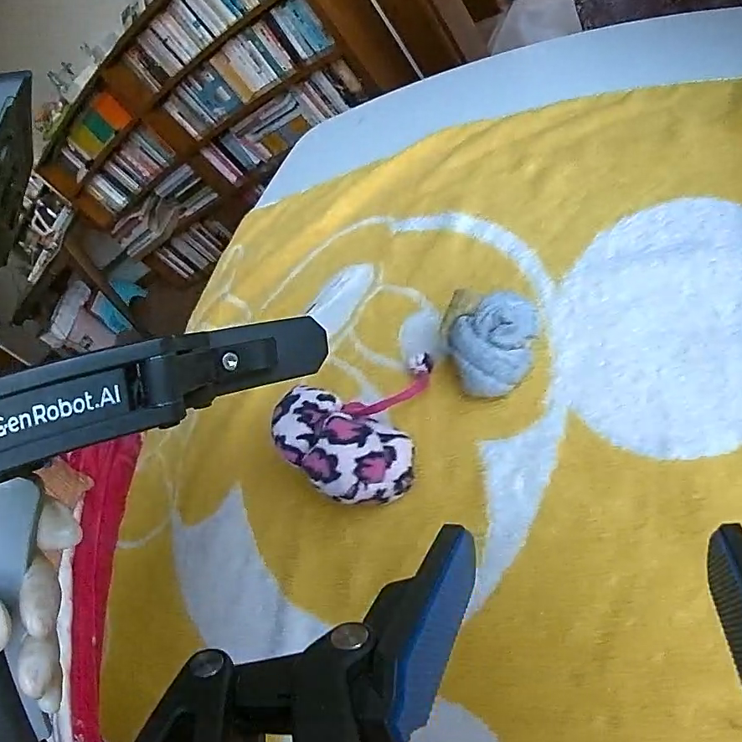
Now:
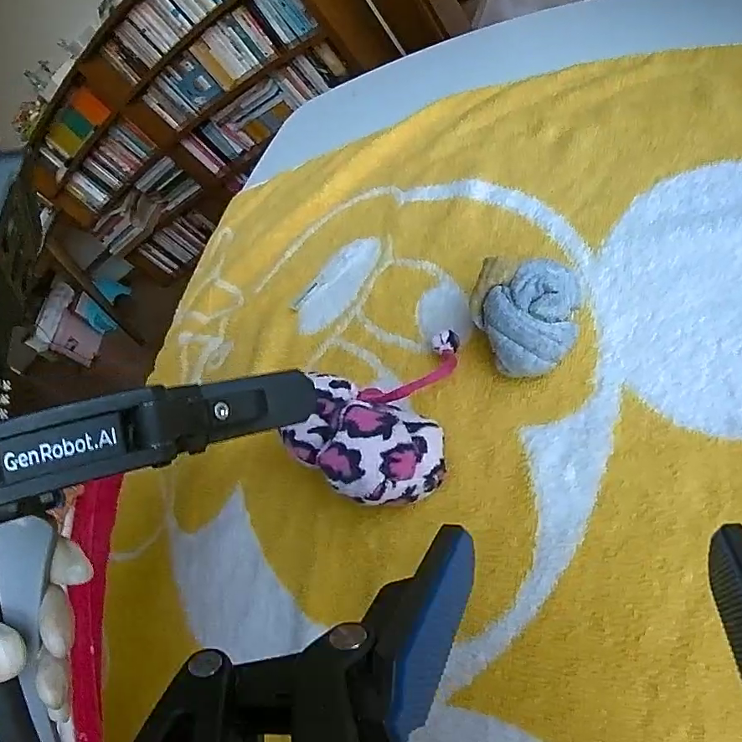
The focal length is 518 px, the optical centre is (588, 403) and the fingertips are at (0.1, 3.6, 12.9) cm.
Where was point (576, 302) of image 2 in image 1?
[532, 331]
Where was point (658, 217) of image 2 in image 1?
[617, 252]
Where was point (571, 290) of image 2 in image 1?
[527, 320]
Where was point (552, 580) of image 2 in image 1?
[496, 577]
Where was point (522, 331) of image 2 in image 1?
[481, 357]
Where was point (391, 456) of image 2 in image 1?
[364, 462]
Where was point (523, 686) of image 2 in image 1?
[462, 669]
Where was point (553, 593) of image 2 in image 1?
[497, 588]
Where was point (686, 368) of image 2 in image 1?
[627, 393]
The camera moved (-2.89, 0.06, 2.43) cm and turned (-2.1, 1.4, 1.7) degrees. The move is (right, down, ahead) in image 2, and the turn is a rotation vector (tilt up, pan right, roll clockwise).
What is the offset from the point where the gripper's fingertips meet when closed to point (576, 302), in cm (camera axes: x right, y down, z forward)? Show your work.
In image 1: (532, 331)
Lens distortion: small
Without the rotation = (532, 331) rotated by (2.1, -1.4, -1.7) degrees = (516, 313)
Shift in x = 516 - 576 = -60 px
Pixels from centre = 516 - 588 = -72 px
Depth = (focal length * move right - pixels from centre * move ahead) / shift = (518 * (-2.89) - (-72) * 2.43) / (-60) = (-1497.02 - (-174.96)) / (-60) = -1322.06 / (-60) = 22.0 cm
Right of the camera = (x - centre x) * depth / focal length = (576 - 588) * 22.0 / 518 = -0.5 cm
Down from the camera = (y - centre y) * depth / focal length = (302 - 403) * 22.0 / 518 = -4.3 cm
From the fingertips = (right, down, depth) - fingertips = (-0.5, -4.3, 22.0) - (0.1, 3.6, 12.9) = (-0.6, -7.9, 9.1) cm
Between the fingers? no
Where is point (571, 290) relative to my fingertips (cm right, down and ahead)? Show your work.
In image 1: (527, 320)
Lens distortion: small
Without the rotation = (527, 320) rotated by (2.1, -1.4, -1.7) degrees = (511, 302)
Shift in x = 511 - 571 = -60 px
Pixels from centre = 511 - 588 = -77 px
Depth = (focal length * move right - pixels from centre * move ahead) / shift = (518 * (-2.89) - (-77) * 2.43) / (-60) = (-1497.02 - (-187.11)) / (-60) = -1309.91 / (-60) = 21.8 cm
Right of the camera = (x - centre x) * depth / focal length = (571 - 588) * 21.8 / 518 = -0.7 cm
Down from the camera = (y - centre y) * depth / focal length = (290 - 403) * 21.8 / 518 = -4.8 cm
From the fingertips = (right, down, depth) - fingertips = (-0.7, -4.8, 21.8) - (0.1, 3.6, 12.9) = (-0.8, -8.4, 8.9) cm
Between the fingers? no
